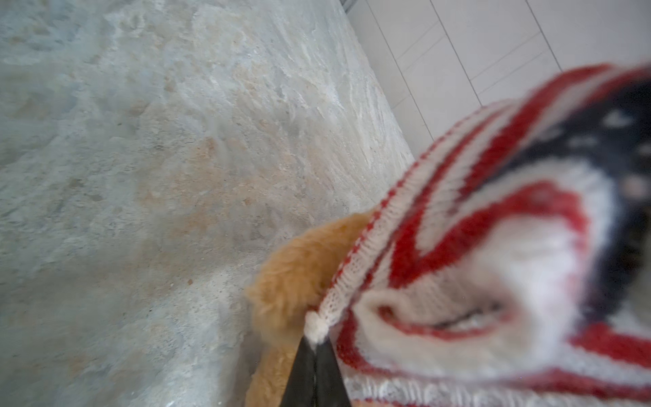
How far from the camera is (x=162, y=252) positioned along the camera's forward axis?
0.558 feet

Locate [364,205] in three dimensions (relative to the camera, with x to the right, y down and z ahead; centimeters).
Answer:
(8.2, -1.6, 37.4)

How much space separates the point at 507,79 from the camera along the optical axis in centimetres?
51.6

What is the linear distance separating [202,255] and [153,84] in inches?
6.05

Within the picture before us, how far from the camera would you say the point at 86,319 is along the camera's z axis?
0.441 feet

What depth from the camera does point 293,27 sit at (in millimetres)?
410

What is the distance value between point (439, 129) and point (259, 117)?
1.785 feet

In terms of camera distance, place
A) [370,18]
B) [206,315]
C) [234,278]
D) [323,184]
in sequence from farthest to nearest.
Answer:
[370,18] → [323,184] → [234,278] → [206,315]

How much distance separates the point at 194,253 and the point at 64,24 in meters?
0.193

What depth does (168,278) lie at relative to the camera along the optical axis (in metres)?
0.167

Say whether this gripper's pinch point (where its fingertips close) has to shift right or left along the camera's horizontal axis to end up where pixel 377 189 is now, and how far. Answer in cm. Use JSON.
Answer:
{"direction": "right", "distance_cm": 11.8}

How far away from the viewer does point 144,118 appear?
0.630ft

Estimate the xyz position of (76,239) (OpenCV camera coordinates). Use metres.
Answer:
(-0.149, 0.013, 0.142)

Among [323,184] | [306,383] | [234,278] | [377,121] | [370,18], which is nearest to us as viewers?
[306,383]

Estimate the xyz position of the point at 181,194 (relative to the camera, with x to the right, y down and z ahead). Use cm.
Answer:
(-11.2, -1.8, 19.2)

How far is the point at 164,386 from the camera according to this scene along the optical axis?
0.483 ft

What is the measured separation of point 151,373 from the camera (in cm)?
14.5

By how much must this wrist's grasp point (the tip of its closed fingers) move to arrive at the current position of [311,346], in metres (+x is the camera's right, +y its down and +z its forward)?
(0.000, -0.006, -0.010)

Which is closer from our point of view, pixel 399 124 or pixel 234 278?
pixel 234 278

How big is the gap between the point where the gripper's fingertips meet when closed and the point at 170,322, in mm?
121

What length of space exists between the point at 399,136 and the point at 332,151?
0.311 metres

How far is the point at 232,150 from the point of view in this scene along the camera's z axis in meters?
0.240

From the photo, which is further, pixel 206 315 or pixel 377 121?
pixel 377 121

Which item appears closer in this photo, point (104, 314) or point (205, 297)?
point (104, 314)

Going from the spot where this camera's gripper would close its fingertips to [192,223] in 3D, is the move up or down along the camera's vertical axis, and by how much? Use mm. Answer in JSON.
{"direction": "up", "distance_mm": 46}

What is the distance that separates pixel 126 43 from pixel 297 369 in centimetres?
28.1

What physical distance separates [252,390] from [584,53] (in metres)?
0.758
